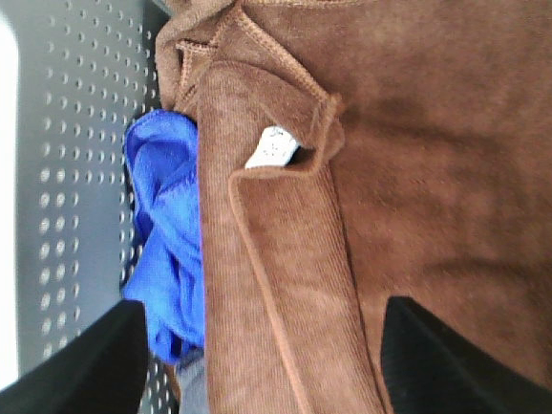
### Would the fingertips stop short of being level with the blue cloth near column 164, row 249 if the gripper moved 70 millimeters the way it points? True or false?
true

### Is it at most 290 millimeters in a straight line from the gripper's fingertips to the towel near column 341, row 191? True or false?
true

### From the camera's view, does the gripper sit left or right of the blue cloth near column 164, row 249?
right

